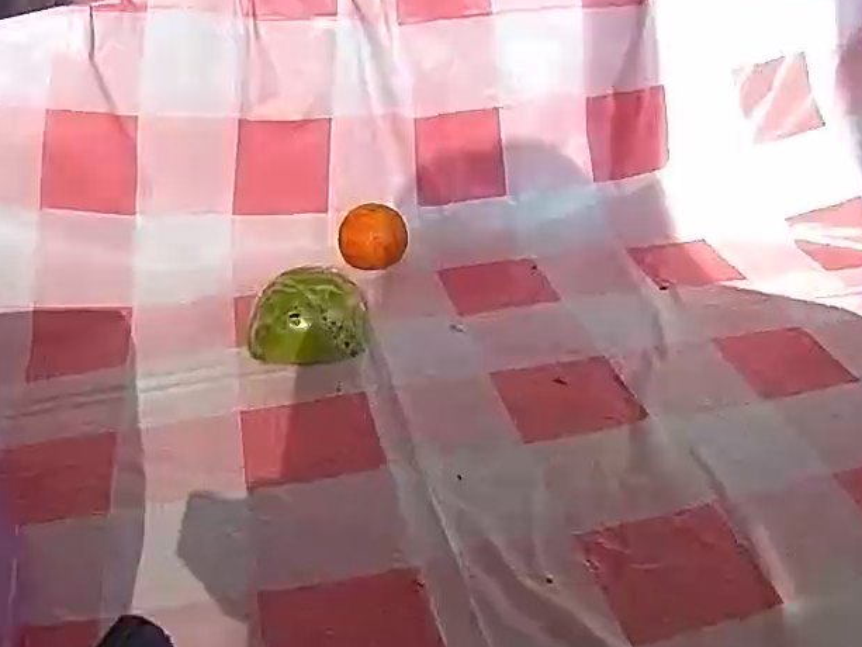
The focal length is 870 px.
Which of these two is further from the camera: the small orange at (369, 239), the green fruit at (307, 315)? That's the small orange.
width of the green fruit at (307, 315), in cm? Around 5.5cm across.
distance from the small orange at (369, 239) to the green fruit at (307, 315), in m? They're about 0.093m apart.
